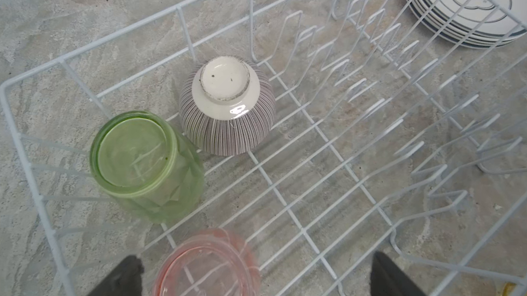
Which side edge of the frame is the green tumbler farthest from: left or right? Right
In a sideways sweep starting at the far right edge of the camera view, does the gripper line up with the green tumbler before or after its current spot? After
